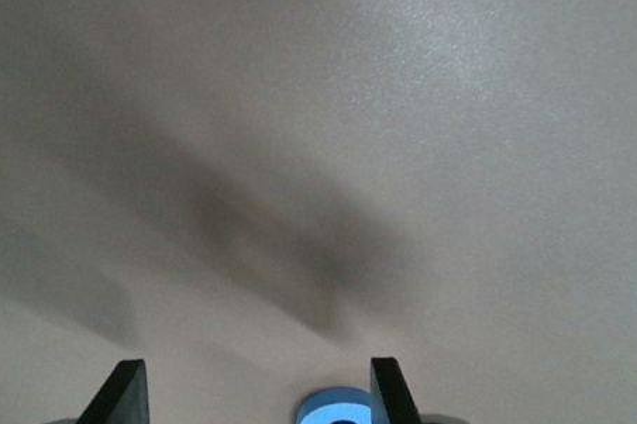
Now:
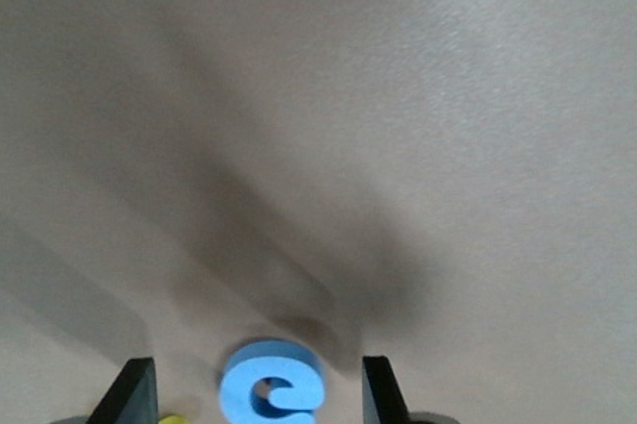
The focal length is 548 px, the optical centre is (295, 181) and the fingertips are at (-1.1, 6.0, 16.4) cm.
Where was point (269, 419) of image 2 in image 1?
out of view
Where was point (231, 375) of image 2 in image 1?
[305, 421]
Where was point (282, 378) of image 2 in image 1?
[348, 420]
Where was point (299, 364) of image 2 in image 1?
[361, 407]
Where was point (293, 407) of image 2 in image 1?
out of view
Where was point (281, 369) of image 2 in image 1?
[347, 413]
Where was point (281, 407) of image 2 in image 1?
out of view
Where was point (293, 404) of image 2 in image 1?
out of view
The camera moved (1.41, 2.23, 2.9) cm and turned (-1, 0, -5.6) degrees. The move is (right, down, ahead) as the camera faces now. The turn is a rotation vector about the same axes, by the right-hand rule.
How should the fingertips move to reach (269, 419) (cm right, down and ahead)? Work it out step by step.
Match in image 1: out of view, so can't triangulate
Estimated depth ~ 15.9 cm
Right of the camera = (x - centre x) * depth / focal length = (269 - 295) * 15.9 / 548 = -0.8 cm
Down from the camera = (y - centre y) * depth / focal length = (419 - 181) * 15.9 / 548 = 6.9 cm
Offset = (right, down, depth) - fingertips = (-0.8, 6.9, 15.9) - (-1.1, 6.0, 16.4) = (0.3, 0.9, -0.5) cm
Between the fingers? yes
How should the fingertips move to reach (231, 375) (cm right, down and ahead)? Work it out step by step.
Match in image 1: (305, 421)
Lens distortion: small
Corrected for the turn = (305, 421) rotated by (1, 0, 5.6) degrees = (282, 410)
Parallax in x = 282 - 231 = 51 px
Pixels from centre = 282 - 295 = -13 px
Depth = (focal length * move right - pixels from centre * move ahead) / parallax = (548 * 1.41 - (-13) * 2.9) / 51 = (772.68 - (-37.7)) / 51 = 810.38 / 51 = 15.9 cm
Right of the camera = (x - centre x) * depth / focal length = (231 - 295) * 15.9 / 548 = -1.9 cm
Down from the camera = (y - centre y) * depth / focal length = (375 - 181) * 15.9 / 548 = 5.6 cm
Offset = (right, down, depth) - fingertips = (-1.9, 5.6, 15.9) - (-1.1, 6.0, 16.4) = (-0.8, -0.4, -0.5) cm
Between the fingers? yes
